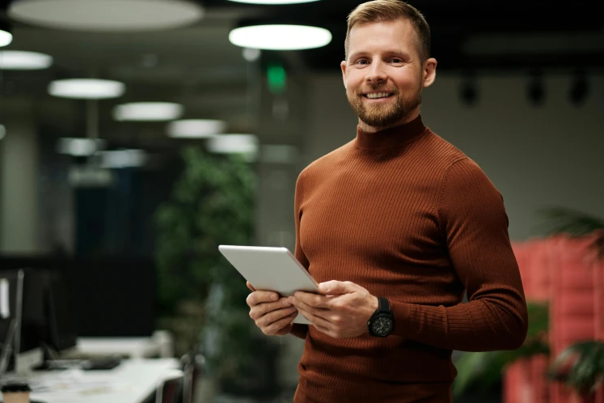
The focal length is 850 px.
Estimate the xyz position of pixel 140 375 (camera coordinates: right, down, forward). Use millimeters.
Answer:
(-800, 862, 4220)

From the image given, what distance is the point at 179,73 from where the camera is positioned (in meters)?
8.45

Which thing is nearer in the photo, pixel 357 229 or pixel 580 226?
pixel 357 229

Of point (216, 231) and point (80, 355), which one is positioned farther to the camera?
point (216, 231)

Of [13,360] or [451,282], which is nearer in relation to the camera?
[451,282]

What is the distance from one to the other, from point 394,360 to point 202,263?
20.7 feet

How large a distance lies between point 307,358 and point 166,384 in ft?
4.85

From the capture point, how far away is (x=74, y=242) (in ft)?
27.4

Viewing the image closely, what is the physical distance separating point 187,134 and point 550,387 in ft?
15.1

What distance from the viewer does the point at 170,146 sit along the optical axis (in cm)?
843

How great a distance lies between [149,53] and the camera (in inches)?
330

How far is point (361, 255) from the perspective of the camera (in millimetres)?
1659

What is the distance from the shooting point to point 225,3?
688cm

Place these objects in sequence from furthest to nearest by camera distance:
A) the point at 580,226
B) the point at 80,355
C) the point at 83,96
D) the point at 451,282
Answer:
the point at 83,96, the point at 80,355, the point at 580,226, the point at 451,282

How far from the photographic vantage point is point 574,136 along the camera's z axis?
9877 mm

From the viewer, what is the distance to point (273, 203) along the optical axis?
7759 mm

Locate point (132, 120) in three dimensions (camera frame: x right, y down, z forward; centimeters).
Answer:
(-167, -79, 839)

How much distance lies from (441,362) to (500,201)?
1.09 ft

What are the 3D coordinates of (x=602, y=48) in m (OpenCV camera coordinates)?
(3.32, -1.68, 9.37)

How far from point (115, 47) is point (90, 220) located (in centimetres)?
170

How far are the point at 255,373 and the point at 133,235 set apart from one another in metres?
1.90

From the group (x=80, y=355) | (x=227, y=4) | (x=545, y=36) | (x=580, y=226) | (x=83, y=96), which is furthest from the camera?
(x=545, y=36)

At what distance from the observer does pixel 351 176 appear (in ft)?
5.81
